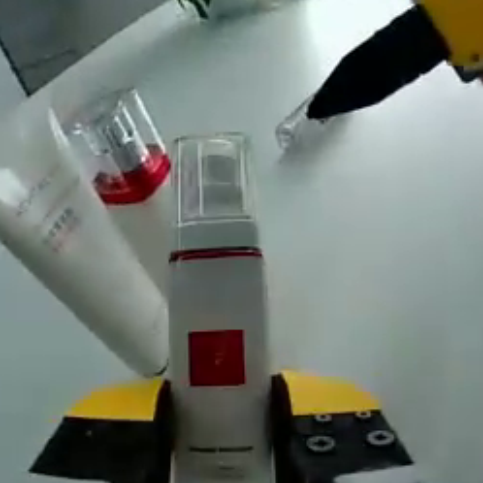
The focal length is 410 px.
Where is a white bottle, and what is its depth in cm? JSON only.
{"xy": [220, 297], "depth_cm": 10.6}
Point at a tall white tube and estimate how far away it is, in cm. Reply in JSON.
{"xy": [33, 198], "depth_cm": 15.9}
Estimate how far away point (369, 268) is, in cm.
26.4
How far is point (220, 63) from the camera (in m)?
0.705
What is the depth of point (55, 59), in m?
3.274
